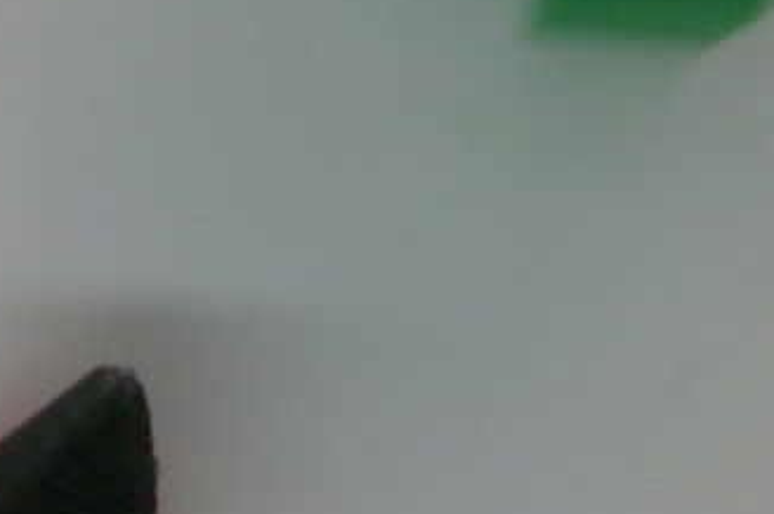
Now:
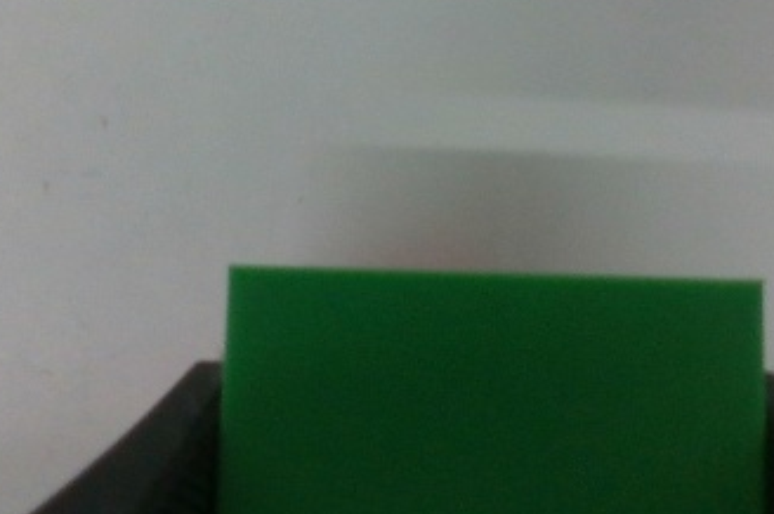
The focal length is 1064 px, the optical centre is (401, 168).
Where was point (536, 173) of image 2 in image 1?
[172, 317]
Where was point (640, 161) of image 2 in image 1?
[263, 309]
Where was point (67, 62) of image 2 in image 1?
out of view
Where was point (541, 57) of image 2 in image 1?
[183, 214]
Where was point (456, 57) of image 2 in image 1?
[108, 212]
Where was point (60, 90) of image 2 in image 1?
out of view
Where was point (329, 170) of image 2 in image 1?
out of view
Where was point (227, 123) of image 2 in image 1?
out of view
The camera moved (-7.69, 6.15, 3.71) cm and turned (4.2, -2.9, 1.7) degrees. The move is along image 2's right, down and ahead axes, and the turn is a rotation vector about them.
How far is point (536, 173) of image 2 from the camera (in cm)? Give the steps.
Same point in image 1: (172, 317)
Lens distortion: small
With the camera's turn undone = (172, 317) rotated by (-4.2, 2.9, -1.7) degrees = (231, 402)
Parallax in x = 231 − 536 = -305 px
Pixels from centre = 231 − 401 = -170 px
Depth = (focal length × move right − pixels from centre × move ahead) / parallax = (1064 × (-7.69) − (-170) × 3.71) / (-305) = (-8182.16 − (-630.7)) / (-305) = -7551.46 / (-305) = 24.8 cm
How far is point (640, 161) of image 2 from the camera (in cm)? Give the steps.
Same point in image 1: (263, 309)
Lens distortion: small
With the camera's turn undone = (263, 309) rotated by (-4.2, 2.9, -1.7) degrees = (322, 392)
Parallax in x = 322 − 640 = -318 px
Pixels from centre = 322 − 401 = -79 px
Depth = (focal length × move right − pixels from centre × move ahead) / parallax = (1064 × (-7.69) − (-79) × 3.71) / (-318) = (-8182.16 − (-293.09)) / (-318) = -7889.07 / (-318) = 24.8 cm
